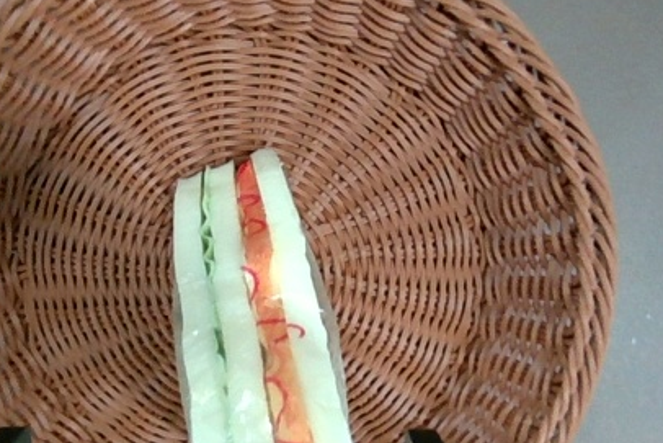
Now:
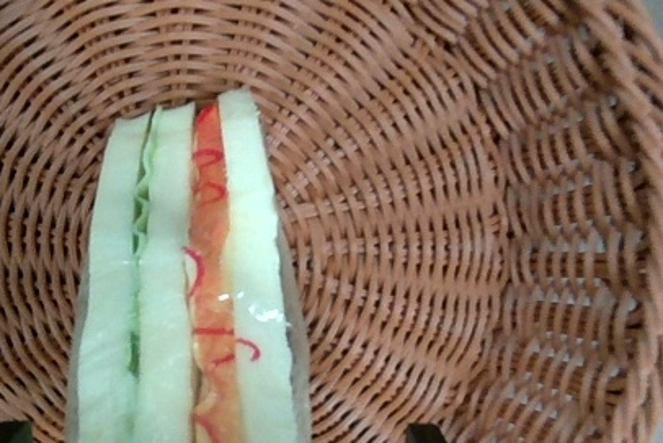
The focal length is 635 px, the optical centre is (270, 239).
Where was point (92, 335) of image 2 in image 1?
[189, 333]
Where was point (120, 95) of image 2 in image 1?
[177, 161]
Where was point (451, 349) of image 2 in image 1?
[448, 321]
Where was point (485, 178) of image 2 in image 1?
[458, 188]
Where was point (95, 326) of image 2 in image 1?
[190, 327]
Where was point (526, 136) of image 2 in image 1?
[483, 153]
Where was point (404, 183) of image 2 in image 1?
[395, 200]
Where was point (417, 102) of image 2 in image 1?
[397, 138]
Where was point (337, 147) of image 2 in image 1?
[341, 180]
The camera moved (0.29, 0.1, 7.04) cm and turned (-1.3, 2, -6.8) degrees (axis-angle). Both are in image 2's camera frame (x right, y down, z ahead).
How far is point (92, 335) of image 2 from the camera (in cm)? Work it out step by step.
Same point in image 1: (189, 333)
Lens distortion: small
Without the rotation = (189, 333) rotated by (1.3, -2, 6.8) degrees = (157, 307)
Shift in x = 157 - 92 = 65 px
Pixels from centre = 157 - 270 = -113 px
Depth = (focal length * move right - pixels from centre * move ahead) / shift = (635 * 0.29 - (-113) * 7.04) / 65 = (184.15 - (-795.52)) / 65 = 979.67 / 65 = 15.1 cm
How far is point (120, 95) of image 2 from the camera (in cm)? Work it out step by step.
Same point in image 1: (177, 161)
Lens distortion: small
Without the rotation = (177, 161) rotated by (1.3, -2, 6.8) degrees = (165, 134)
Shift in x = 165 - 120 = 45 px
Pixels from centre = 165 - 270 = -105 px
Depth = (focal length * move right - pixels from centre * move ahead) / shift = (635 * 0.29 - (-105) * 7.04) / 45 = (184.15 - (-739.2)) / 45 = 923.35 / 45 = 20.5 cm
